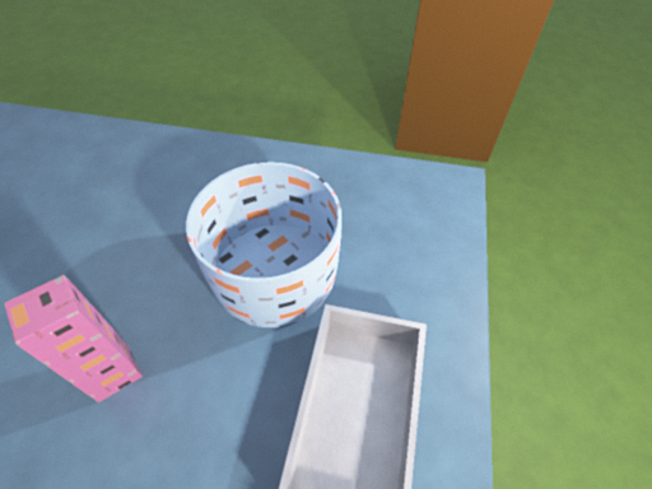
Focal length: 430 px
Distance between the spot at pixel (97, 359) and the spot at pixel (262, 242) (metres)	0.270
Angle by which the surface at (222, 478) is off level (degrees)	0
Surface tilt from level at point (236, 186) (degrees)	90
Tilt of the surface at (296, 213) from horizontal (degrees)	86
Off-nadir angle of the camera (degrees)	37
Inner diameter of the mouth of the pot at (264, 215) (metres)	0.178
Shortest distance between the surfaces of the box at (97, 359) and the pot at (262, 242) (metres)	0.118
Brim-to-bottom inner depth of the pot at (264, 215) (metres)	0.120
